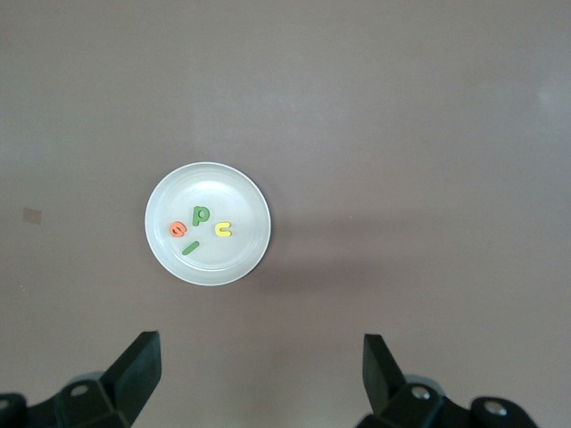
Operator: Answer this for the image: point (277,382) closer to the camera than point (90,20)? True or false?
Robot: false
Operator: what depth is point (166,260) at
[centimetres]
Robot: 55.7
Operator: Compute the depth of point (98,300) in camera coordinates. [centimetres]
Robot: 59.1
Operator: What distance is point (507,153) from the camera at (centimetres)?
Robot: 55.0
